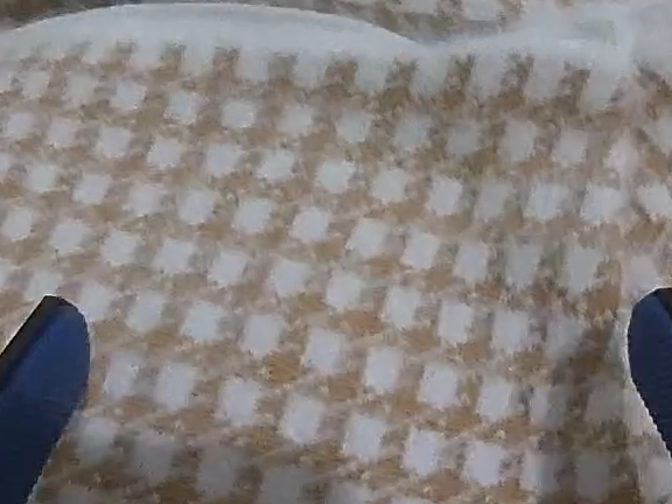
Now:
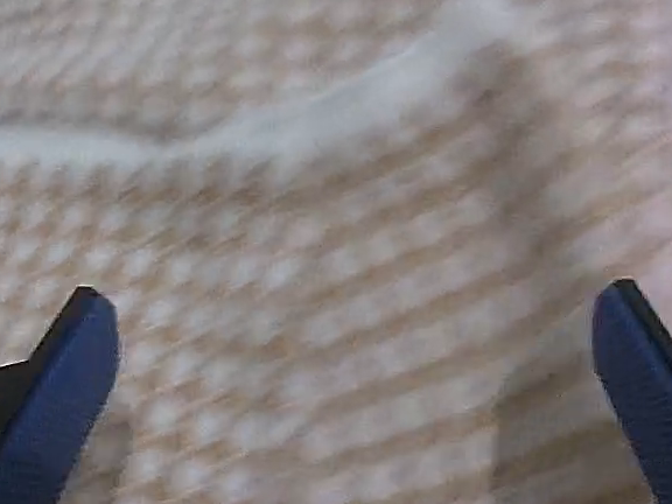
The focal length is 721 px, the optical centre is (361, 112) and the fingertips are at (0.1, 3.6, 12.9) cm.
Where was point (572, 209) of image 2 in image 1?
out of view
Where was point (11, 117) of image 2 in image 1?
out of view
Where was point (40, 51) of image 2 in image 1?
out of view
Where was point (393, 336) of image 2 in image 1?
out of view
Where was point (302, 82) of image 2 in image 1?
out of view
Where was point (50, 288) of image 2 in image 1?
[266, 211]
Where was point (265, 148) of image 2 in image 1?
[583, 54]
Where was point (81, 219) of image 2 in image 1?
[309, 124]
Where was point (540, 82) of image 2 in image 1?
out of view
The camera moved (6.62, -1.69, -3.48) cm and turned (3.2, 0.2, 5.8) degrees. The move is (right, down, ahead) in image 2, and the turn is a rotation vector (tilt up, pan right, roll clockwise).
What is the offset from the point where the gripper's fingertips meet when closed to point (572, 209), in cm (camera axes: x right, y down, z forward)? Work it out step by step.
In image 1: out of view, so can't triangulate
Depth ≈ 14.3 cm
Right of the camera = (x − centre x) × depth / focal length = (572 − 361) × 14.3 / 721 = 4.2 cm
Down from the camera = (y − centre y) × depth / focal length = (209 − 112) × 14.3 / 721 = 1.9 cm
Offset = (right, down, depth) − fingertips = (4.2, 1.9, 14.3) − (0.1, 3.6, 12.9) = (4.1, -1.7, 1.4) cm
Between the fingers? no
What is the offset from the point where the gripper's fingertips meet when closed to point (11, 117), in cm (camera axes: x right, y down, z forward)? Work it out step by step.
In image 1: out of view, so can't triangulate
Depth ≈ 20.3 cm
Right of the camera ≈ -10.8 cm
Down from the camera ≈ 0.1 cm
Offset = (right, down, depth) − fingertips = (-10.8, 0.1, 20.3) − (0.1, 3.6, 12.9) = (-10.9, -3.5, 7.4) cm
Between the fingers? no
